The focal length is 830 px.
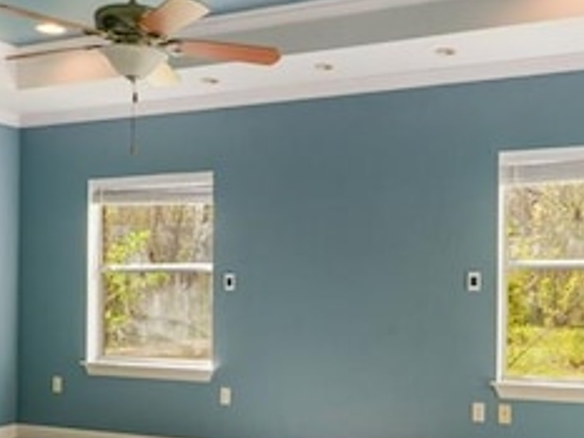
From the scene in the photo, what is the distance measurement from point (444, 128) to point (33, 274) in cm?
334

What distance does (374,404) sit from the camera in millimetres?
5094

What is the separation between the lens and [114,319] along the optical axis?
20.5 feet

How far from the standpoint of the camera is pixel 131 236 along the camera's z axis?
20.4 feet

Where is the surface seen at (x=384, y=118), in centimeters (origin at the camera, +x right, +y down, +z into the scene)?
(59, -61, 520)

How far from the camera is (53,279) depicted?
636cm

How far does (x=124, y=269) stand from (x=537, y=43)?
11.0 ft

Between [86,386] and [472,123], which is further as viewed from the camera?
[86,386]

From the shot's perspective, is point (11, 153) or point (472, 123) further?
point (11, 153)

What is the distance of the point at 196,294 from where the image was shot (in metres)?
5.91

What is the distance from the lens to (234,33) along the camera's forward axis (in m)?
4.79

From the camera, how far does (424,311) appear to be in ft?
16.4

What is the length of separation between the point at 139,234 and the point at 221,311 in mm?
962

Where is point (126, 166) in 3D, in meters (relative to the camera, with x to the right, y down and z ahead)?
(-1.17, -0.36, 6.13)

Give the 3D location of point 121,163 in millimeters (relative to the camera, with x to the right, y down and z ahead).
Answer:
(-1210, -378, 6150)

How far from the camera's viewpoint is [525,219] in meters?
4.84

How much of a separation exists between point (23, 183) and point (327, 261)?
2601 mm

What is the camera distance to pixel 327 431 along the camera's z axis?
5230mm

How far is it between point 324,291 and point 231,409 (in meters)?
1.05

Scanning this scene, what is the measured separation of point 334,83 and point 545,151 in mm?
1391
